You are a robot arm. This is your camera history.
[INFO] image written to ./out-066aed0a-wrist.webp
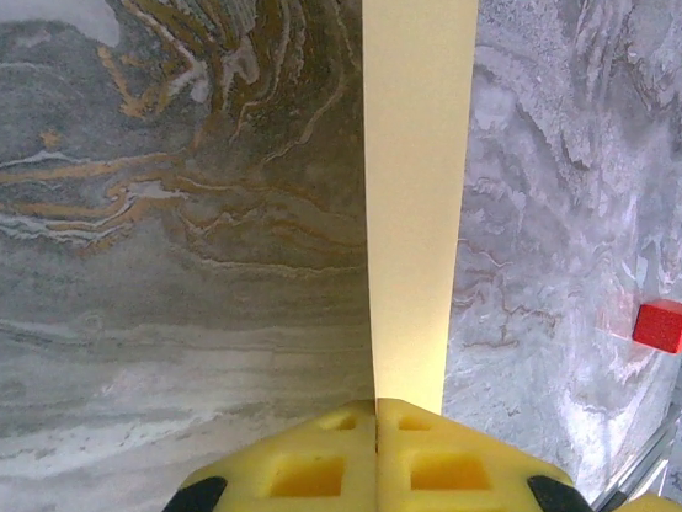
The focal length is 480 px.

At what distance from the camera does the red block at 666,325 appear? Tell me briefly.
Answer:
About 33.5 centimetres.
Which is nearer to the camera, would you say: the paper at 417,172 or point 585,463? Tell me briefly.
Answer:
I'd say the paper at 417,172.
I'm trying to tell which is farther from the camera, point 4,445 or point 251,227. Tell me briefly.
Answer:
That would be point 251,227.
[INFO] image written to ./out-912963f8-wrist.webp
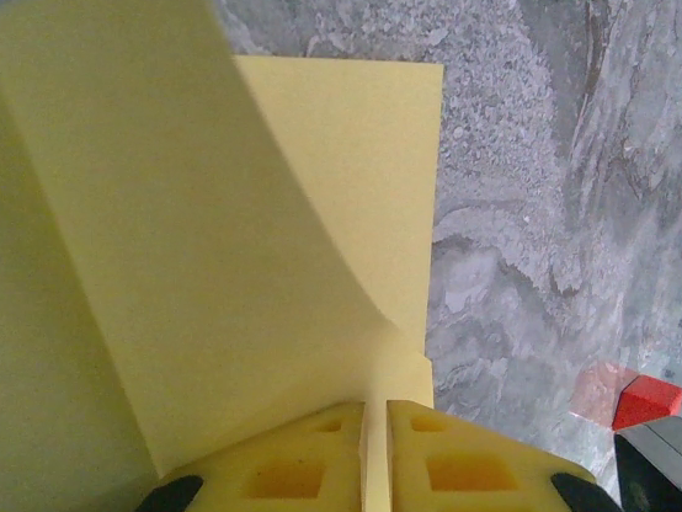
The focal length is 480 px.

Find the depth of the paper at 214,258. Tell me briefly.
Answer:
Close to 6.4 centimetres.
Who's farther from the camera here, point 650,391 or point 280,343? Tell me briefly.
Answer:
The farther one is point 650,391.
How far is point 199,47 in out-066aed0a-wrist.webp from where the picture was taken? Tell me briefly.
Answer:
Estimated at 9.4 centimetres.
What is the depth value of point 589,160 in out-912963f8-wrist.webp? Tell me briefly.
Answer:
That's 16.2 centimetres.
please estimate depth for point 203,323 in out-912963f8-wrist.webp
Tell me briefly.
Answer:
Roughly 6.5 centimetres.
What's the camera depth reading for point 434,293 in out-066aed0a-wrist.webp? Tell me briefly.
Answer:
Its depth is about 14.3 centimetres.
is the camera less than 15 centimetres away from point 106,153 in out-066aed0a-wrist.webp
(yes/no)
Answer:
yes
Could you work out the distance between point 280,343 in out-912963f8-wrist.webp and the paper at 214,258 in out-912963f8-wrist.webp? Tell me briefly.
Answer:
Best guess: 1.9 centimetres.
